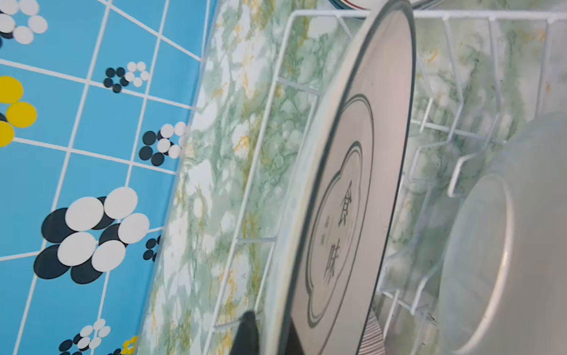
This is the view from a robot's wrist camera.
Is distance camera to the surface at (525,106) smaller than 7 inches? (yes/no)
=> no
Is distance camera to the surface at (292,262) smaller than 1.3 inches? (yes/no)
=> no
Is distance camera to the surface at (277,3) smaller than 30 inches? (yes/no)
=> yes
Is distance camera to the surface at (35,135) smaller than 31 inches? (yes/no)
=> yes
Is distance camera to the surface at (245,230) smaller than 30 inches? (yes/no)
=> yes
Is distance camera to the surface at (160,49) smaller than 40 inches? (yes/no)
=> yes
